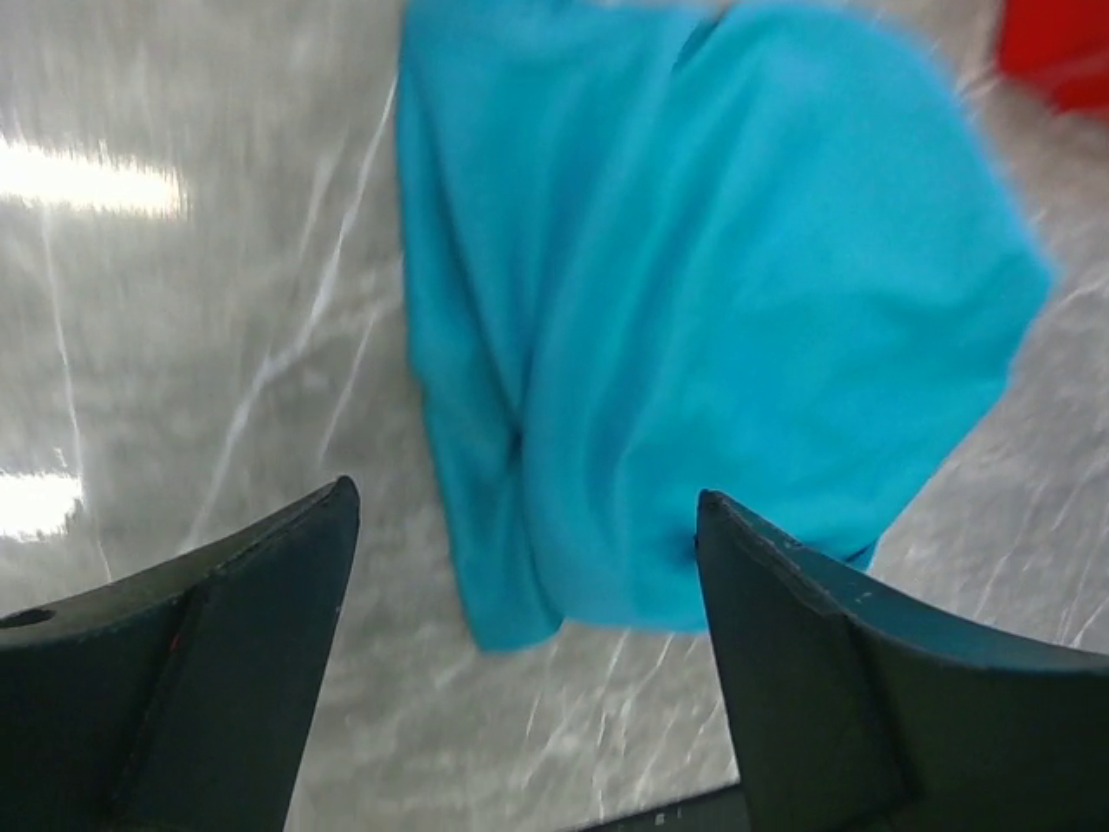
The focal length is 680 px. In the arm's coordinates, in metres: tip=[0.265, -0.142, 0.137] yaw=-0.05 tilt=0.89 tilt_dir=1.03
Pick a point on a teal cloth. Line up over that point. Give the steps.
Teal cloth: pixel (721, 252)
Going straight down, the gripper lands at: (373, 429)
Error right in the image ≈ 0.132 m
Error up in the image ≈ 0.070 m
Image right, in the arm's axes = (cos(yaw), sin(yaw)) = (cos(-0.05), sin(-0.05)) = (0.999, -0.050)
Image up, in the arm's axes = (-sin(yaw), cos(yaw)) = (0.050, 0.999)
Move = error right × image right + error up × image up = 0.132 × (0.999, -0.050) + 0.070 × (0.050, 0.999) = (0.135, 0.063) m
Goal = tip + move = (0.265, -0.142) + (0.135, 0.063) = (0.400, -0.079) m
Length of the move = √(0.135² + 0.063²) = 0.149 m
Lined up before moving (within 0.02 m)? 0.149 ≥ 0.02, so no
